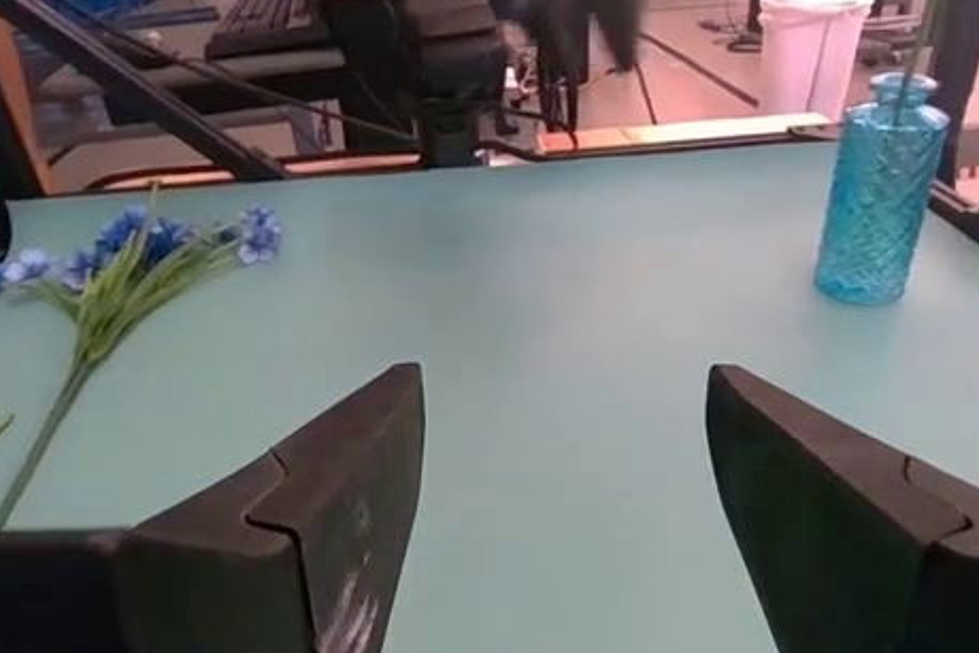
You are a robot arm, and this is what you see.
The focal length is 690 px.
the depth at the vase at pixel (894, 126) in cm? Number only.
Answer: 38.2
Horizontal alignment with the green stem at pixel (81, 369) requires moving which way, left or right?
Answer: left
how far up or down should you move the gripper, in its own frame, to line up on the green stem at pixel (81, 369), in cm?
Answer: down: 13.8
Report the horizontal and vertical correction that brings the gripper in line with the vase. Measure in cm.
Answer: right: 20.6, up: 0.1
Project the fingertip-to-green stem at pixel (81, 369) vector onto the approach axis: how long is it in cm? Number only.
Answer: 26.8
